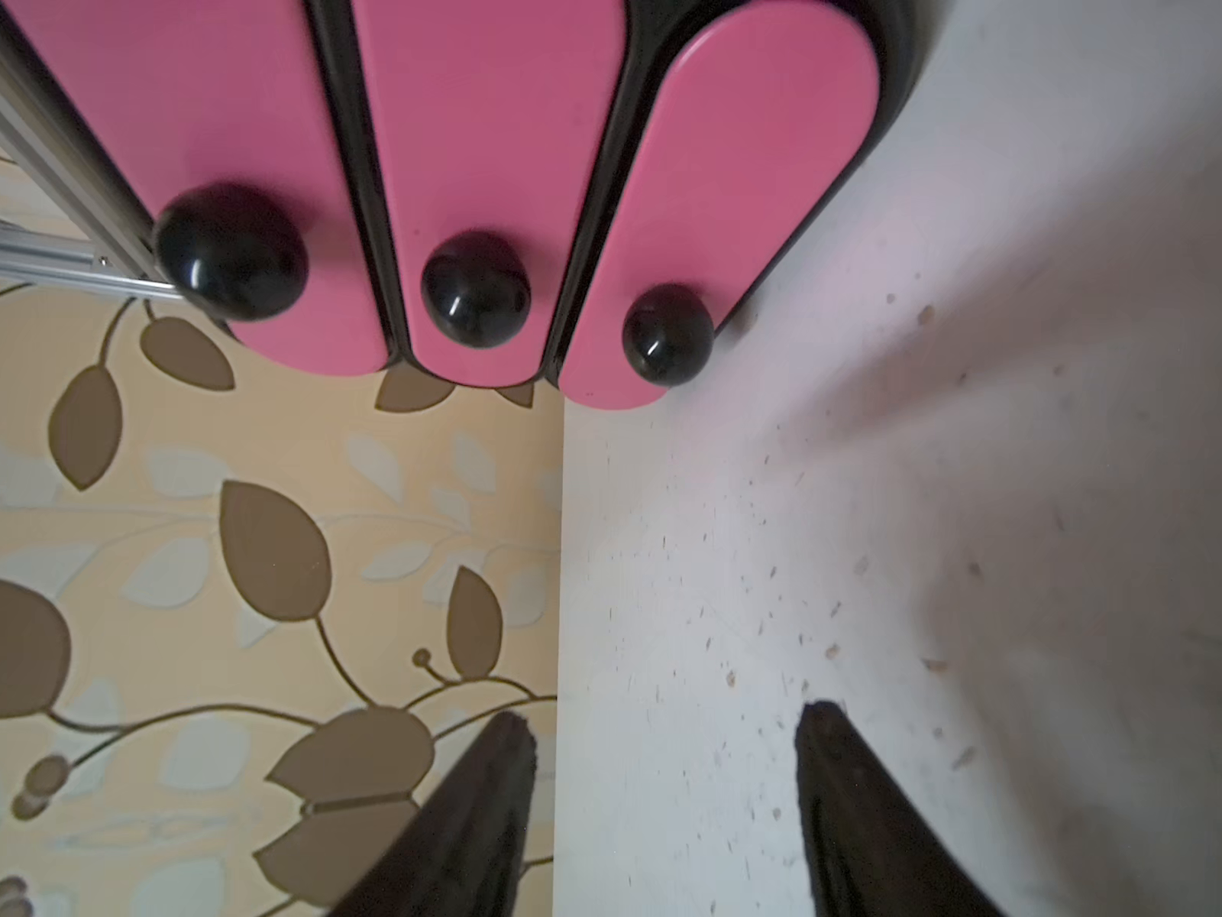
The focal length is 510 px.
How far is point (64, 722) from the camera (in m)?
0.42
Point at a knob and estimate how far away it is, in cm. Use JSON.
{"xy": [227, 243], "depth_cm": 12.2}
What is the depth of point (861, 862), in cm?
6.2
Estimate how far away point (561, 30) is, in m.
0.09
